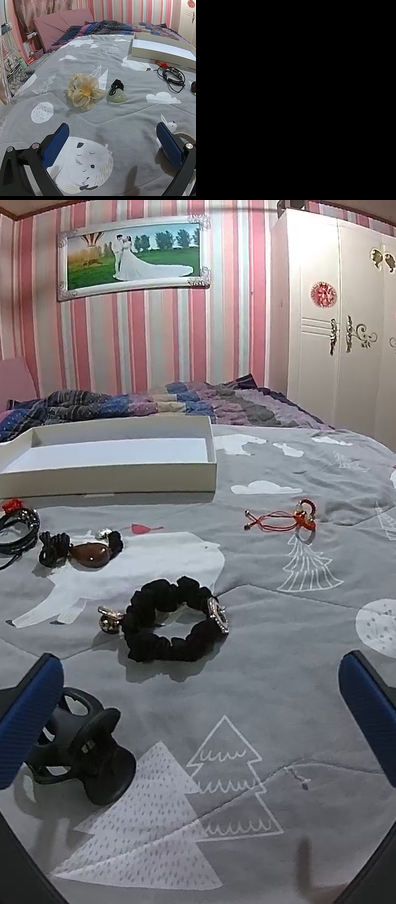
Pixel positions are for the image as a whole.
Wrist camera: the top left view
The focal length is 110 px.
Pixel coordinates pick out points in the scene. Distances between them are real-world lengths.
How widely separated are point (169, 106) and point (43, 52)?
1628 millimetres

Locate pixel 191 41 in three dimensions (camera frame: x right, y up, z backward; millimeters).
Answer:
(2137, 1326, -1478)

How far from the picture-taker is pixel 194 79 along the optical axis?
0.707 feet

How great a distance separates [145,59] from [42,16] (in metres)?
1.64

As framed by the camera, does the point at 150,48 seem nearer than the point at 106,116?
No

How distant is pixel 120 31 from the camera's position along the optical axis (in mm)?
1382

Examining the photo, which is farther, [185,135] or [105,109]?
[105,109]

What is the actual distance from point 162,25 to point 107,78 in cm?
293.6

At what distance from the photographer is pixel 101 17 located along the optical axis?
234.8cm

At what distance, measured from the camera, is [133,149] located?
0.14 metres

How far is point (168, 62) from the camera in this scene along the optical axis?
282 mm

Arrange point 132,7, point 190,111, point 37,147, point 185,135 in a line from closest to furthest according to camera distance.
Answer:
point 37,147, point 185,135, point 190,111, point 132,7

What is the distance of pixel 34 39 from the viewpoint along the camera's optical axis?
1.16 metres

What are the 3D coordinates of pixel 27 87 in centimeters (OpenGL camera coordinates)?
(-22.1, 3.1, -27.6)

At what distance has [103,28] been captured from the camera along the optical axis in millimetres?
1553

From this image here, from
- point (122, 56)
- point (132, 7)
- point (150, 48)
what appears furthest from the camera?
point (132, 7)

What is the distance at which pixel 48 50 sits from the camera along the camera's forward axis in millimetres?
1303

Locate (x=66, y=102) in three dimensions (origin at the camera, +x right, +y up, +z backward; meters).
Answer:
(-0.067, -0.009, -0.216)

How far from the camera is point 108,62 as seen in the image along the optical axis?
30.3cm

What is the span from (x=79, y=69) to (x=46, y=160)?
0.26 m

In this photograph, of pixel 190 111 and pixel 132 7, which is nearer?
pixel 190 111

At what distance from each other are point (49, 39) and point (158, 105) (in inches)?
65.45

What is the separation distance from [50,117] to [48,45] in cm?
151.3
